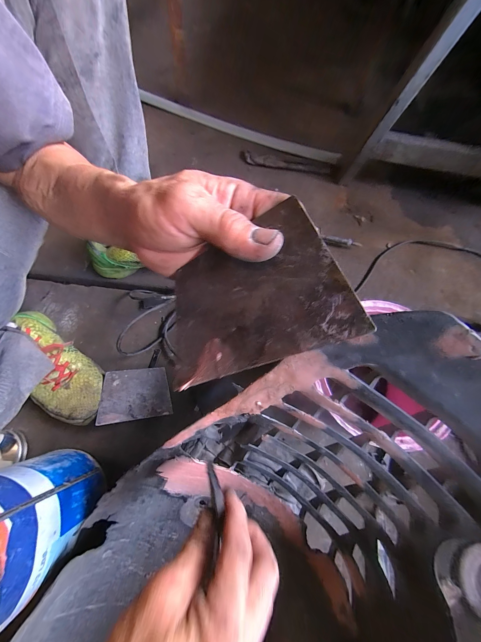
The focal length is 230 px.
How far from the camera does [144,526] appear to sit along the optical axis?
0.965 feet

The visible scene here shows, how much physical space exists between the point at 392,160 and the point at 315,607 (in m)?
0.82

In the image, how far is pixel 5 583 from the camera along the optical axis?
20.6 cm

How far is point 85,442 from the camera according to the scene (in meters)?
0.40

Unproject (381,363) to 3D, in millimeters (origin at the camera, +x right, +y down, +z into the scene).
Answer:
(97, 29, 155)

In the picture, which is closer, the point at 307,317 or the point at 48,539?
the point at 307,317

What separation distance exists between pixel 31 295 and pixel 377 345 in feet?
2.09

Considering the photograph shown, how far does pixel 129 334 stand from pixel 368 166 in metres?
0.69

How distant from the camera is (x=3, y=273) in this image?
0.30 meters

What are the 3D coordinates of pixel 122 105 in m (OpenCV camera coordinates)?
(-0.149, -0.272, 0.287)

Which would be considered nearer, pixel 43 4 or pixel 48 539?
pixel 43 4

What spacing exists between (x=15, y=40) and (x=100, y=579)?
57.4 cm

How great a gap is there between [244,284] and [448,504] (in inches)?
9.99

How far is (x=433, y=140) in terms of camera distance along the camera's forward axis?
504 mm

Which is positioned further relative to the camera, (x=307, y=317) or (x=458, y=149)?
(x=458, y=149)

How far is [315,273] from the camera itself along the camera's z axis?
11.4 centimetres

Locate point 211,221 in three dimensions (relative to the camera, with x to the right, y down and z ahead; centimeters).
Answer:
(-1.5, -5.4, 12.2)

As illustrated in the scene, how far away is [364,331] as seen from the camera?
97 mm

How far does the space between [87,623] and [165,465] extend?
10.23 inches

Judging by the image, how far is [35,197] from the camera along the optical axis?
22.8 cm

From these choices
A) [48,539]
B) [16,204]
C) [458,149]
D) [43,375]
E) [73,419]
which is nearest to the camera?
[48,539]

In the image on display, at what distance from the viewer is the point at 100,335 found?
46.2cm

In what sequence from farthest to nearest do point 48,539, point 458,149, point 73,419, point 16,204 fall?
1. point 458,149
2. point 73,419
3. point 16,204
4. point 48,539
